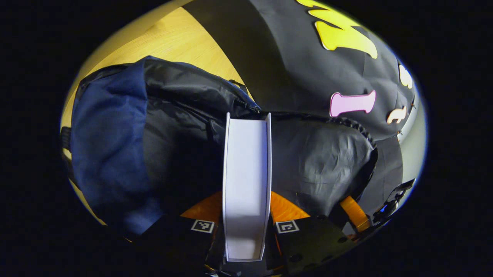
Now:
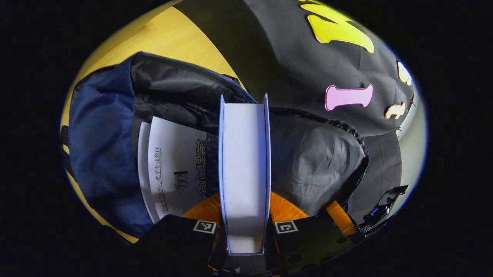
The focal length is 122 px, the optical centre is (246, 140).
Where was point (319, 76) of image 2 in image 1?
[324, 83]
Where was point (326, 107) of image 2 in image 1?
[331, 114]
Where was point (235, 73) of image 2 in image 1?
[242, 80]
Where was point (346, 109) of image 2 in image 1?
[349, 115]
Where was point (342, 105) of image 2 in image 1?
[346, 112]
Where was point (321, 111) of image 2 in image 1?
[325, 117]
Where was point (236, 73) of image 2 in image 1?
[243, 80]
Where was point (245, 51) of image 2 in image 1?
[253, 57]
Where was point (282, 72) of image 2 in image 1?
[289, 79]
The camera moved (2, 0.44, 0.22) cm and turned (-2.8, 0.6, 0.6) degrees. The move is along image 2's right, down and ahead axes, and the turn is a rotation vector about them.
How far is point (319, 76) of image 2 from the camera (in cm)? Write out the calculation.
Match in image 1: (324, 83)
Lens distortion: too large to triangulate
Depth ≈ 32.9 cm
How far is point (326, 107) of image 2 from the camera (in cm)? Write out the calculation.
Match in image 1: (331, 114)
Lens distortion: too large to triangulate
Depth ≈ 47.6 cm
